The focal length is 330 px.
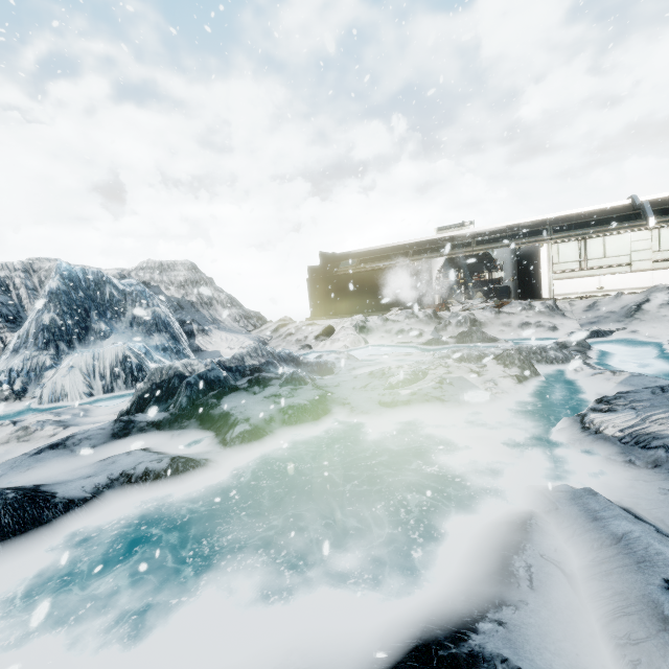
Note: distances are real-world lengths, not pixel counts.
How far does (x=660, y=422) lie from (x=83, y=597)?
6276 mm

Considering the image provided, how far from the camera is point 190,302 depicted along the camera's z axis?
64.4 ft

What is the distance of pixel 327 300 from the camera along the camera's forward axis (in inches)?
897

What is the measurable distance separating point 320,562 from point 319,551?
0.15m

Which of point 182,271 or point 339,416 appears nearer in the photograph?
point 339,416

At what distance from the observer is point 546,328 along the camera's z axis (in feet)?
41.1

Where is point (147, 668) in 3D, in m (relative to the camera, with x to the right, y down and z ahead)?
(-1.25, 2.23, 2.24)

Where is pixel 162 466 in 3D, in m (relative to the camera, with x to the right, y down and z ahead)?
(-2.27, 1.75, 4.42)

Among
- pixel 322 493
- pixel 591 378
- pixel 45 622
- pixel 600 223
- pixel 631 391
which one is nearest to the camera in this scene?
pixel 45 622

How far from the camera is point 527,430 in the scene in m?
4.98

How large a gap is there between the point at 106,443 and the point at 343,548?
15.7 feet

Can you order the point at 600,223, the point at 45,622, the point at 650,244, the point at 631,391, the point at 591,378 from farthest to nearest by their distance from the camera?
the point at 600,223, the point at 650,244, the point at 591,378, the point at 631,391, the point at 45,622

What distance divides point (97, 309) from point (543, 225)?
22737 millimetres

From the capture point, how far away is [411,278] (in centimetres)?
2002

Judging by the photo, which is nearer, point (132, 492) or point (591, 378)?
point (132, 492)

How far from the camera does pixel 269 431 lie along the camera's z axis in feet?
18.1

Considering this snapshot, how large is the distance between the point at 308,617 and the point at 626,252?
62.5ft

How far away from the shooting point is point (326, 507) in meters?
3.90

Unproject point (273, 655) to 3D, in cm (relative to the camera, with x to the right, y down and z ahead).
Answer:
(-40, 209, 218)

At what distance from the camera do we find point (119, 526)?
3.85 metres

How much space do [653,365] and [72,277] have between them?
843 inches

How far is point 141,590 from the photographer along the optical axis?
117 inches

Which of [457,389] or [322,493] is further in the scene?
[457,389]
